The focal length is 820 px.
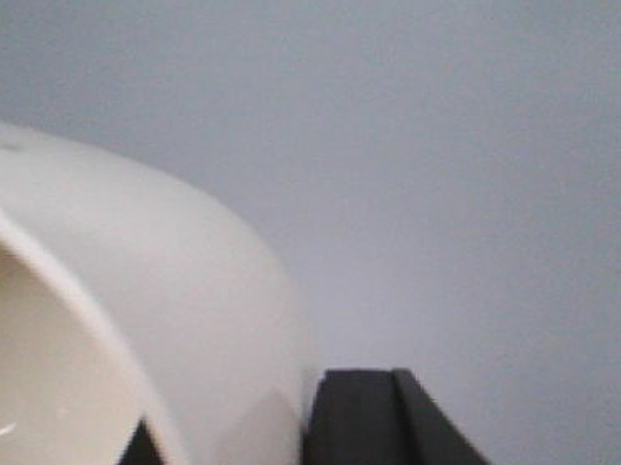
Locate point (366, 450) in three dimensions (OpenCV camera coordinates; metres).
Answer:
(0.007, 0.026, 0.099)

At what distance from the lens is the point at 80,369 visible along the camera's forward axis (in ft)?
0.509

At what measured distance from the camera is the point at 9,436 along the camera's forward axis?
0.159 meters

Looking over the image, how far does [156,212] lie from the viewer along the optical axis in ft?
0.368

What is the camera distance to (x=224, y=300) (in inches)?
4.14

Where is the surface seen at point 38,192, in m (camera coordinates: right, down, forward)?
(-0.030, -0.004, 0.090)

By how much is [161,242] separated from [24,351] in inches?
2.67

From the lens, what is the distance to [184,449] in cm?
7.7

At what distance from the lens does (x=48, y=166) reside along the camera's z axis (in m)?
0.106

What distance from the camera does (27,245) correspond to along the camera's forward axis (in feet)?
0.250

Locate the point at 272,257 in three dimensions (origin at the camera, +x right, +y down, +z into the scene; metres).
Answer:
(-0.007, 0.004, 0.140)

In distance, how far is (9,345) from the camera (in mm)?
156

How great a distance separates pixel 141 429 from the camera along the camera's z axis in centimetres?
8.9

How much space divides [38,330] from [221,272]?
0.201ft

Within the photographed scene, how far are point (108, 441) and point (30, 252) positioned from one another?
8.8cm
